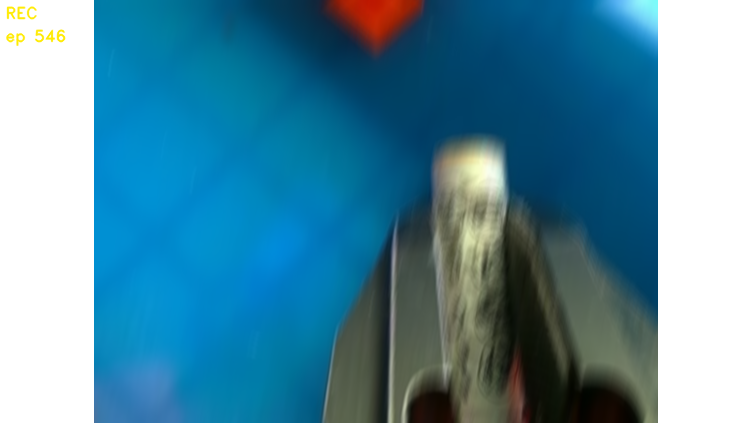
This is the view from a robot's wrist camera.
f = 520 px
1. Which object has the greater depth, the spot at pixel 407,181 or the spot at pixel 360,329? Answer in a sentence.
Of the spot at pixel 407,181 and the spot at pixel 360,329, the one farther from the camera is the spot at pixel 407,181.
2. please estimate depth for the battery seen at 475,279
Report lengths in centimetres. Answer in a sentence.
Looking through the camera, the battery seen at 475,279 is about 8.8 cm away.
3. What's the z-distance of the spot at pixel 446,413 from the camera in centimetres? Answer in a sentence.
The depth at the spot at pixel 446,413 is 6.2 cm.
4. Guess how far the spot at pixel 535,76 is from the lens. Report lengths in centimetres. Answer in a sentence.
The distance from the camera to the spot at pixel 535,76 is 10.4 cm.
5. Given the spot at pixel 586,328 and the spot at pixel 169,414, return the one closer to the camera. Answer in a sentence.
Between the spot at pixel 586,328 and the spot at pixel 169,414, the one more in the foreground is the spot at pixel 586,328.
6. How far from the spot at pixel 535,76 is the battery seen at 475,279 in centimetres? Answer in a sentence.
Going straight from the battery seen at 475,279 to the spot at pixel 535,76 covers 4.5 cm.
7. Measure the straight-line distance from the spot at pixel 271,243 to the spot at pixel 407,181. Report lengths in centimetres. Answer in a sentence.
In the real scene, the spot at pixel 271,243 and the spot at pixel 407,181 are separated by 2.9 cm, point to point.
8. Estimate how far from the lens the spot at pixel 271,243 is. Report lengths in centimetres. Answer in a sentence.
In camera coordinates, the spot at pixel 271,243 has a depth of 10.3 cm.
